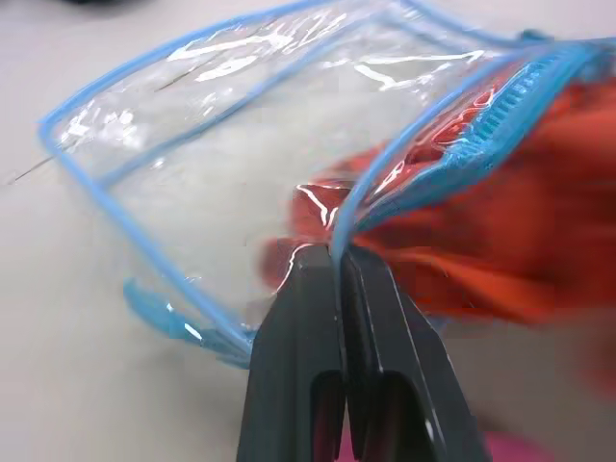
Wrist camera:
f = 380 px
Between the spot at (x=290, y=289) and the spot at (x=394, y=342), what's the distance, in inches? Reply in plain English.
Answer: That's roughly 0.9 inches.
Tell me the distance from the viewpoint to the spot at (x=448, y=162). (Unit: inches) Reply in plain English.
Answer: Maybe 3.6 inches.
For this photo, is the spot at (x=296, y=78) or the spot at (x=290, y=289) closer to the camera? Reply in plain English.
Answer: The spot at (x=290, y=289), I think.
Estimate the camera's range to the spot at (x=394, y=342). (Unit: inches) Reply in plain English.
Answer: Around 2.4 inches.
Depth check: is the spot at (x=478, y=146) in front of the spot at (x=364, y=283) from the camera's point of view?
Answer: no
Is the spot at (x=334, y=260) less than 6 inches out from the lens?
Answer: yes
